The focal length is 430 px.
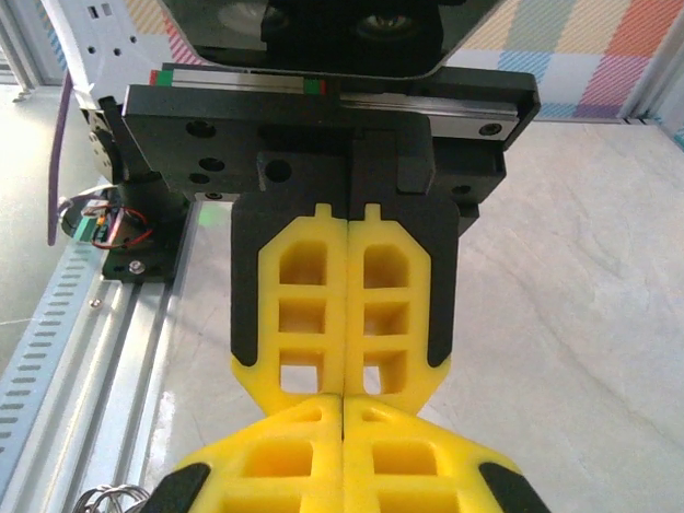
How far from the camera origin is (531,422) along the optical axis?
1.155 feet

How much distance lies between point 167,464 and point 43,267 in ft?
0.812

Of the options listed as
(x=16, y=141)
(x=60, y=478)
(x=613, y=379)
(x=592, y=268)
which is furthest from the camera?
(x=16, y=141)

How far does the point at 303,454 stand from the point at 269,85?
7.7cm

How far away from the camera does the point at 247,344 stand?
0.305ft

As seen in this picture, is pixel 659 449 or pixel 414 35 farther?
pixel 659 449

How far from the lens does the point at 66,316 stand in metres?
0.385

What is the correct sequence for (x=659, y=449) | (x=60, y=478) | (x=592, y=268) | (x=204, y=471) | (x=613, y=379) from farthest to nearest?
(x=592, y=268)
(x=613, y=379)
(x=659, y=449)
(x=60, y=478)
(x=204, y=471)

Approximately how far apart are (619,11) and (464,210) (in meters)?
0.739

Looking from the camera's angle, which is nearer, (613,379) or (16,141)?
(613,379)

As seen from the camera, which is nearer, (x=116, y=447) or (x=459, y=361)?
(x=116, y=447)

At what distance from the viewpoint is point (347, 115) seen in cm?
9.8

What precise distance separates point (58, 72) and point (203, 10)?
0.757 metres

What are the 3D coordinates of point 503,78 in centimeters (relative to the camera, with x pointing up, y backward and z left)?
(4.6, -11.0, -4.1)

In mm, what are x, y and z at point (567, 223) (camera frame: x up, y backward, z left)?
(40, -524, -274)

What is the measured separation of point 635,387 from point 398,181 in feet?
1.313

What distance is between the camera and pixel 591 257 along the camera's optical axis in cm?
48.9

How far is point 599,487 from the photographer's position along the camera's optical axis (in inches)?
12.70

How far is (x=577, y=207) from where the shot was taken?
1.797 ft

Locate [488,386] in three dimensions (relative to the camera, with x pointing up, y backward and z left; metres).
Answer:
(-0.112, -0.371, -0.126)

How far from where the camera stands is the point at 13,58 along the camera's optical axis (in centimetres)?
61.4

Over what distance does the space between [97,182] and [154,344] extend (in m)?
0.256

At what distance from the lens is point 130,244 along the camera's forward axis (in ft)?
1.419
